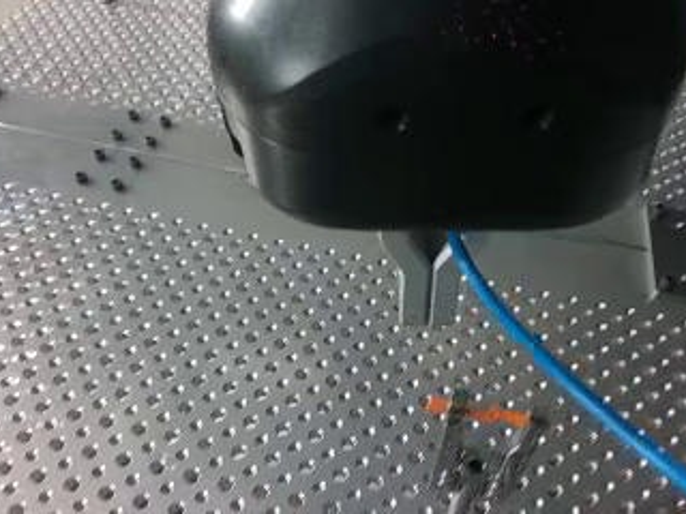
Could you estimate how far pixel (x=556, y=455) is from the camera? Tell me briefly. The camera depth at pixel (x=556, y=455) is 0.378 m.
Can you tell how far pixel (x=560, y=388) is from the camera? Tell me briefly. The range from the camera to pixel (x=560, y=388) is 0.408 m.
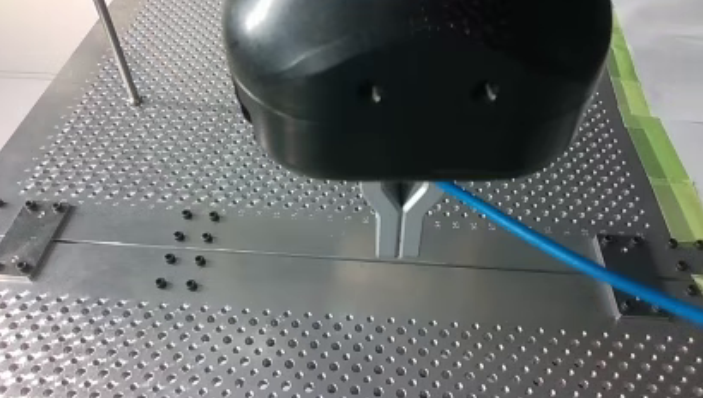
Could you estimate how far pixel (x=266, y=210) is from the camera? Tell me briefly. The camera depth at pixel (x=266, y=210) is 0.586 m.
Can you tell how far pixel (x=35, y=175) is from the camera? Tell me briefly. The range from the camera to pixel (x=35, y=175) is 0.618 m.
